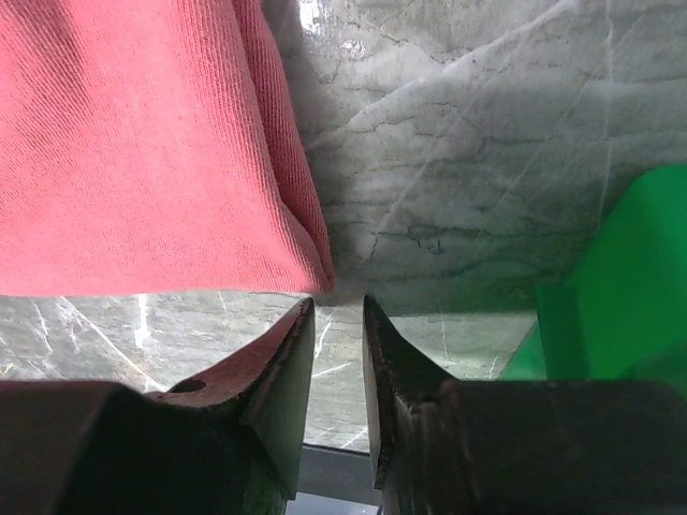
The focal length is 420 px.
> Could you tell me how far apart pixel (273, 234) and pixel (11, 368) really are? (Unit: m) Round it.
It's about 0.27 m.
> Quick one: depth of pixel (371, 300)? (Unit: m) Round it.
Depth: 0.14 m.
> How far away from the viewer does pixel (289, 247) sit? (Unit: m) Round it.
Close to 0.11 m.
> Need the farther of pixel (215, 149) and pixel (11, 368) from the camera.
My answer is pixel (11, 368).
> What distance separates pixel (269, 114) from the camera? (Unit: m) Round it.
I'd say 0.09 m.
